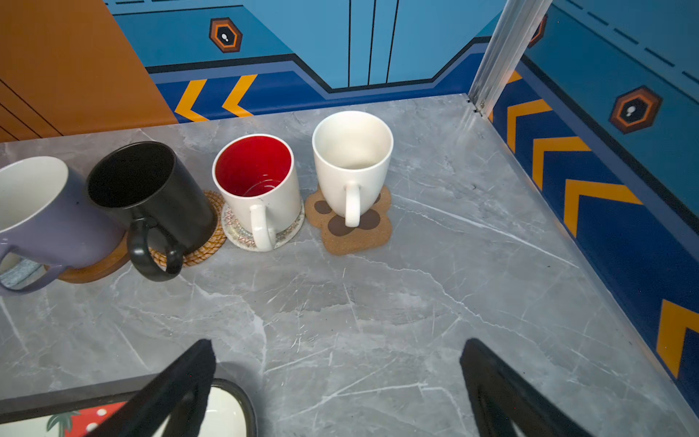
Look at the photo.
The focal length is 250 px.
### nearest to the jaws — the paw-print cork coaster near column 346, row 240 or the brown coaster near column 217, row 240?
It's the paw-print cork coaster that's closer.

### Does the hand's line of travel pass the cream mug near column 353, row 137 at a distance of 0.02 meters or less?
Nope

### Relative to my fingertips, how far to the side is the purple cup near column 54, row 229?
Best guess: 0.271 meters to the left.

